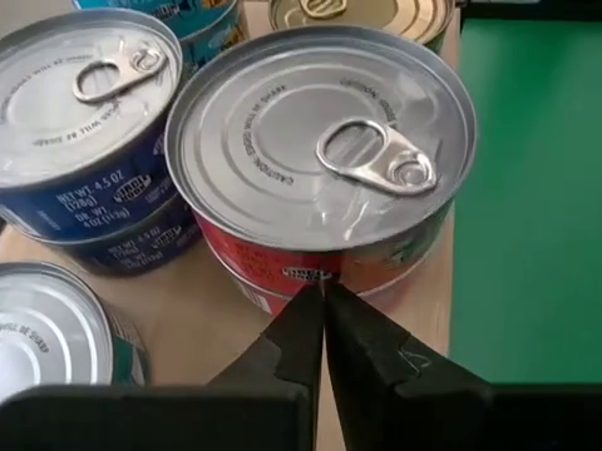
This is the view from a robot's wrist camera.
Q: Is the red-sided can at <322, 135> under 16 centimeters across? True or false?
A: True
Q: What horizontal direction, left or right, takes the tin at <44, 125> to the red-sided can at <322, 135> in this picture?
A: right
